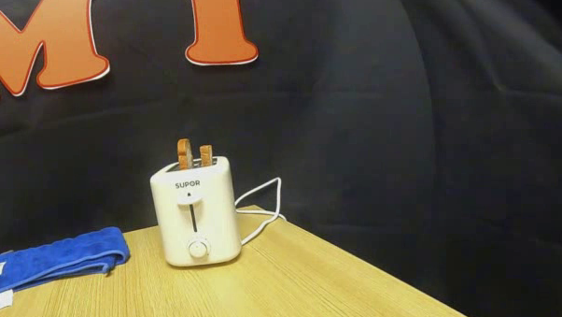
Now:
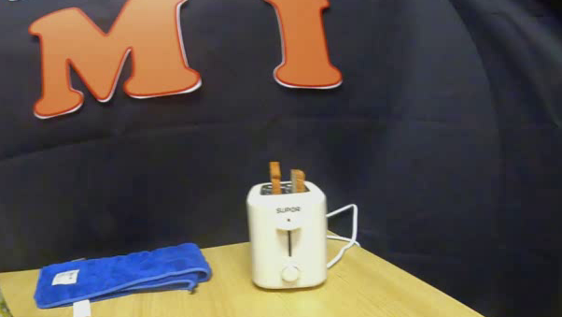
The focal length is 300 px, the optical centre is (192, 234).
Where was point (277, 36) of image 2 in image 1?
[190, 17]
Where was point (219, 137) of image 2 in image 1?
[131, 121]
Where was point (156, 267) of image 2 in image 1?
[75, 253]
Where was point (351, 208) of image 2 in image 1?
[276, 181]
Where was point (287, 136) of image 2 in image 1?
[203, 115]
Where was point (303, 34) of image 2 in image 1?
[218, 12]
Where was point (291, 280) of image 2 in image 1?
[200, 255]
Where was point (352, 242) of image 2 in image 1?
[276, 216]
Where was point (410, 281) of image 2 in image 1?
[333, 252]
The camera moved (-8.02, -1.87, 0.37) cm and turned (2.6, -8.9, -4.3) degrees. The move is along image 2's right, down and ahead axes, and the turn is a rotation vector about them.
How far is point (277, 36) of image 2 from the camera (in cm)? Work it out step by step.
Match in image 1: (190, 17)
Lens distortion: too large to triangulate
Depth ≈ 55.4 cm
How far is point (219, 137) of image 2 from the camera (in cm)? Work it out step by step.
Match in image 1: (131, 121)
Lens distortion: too large to triangulate
Depth ≈ 65.5 cm
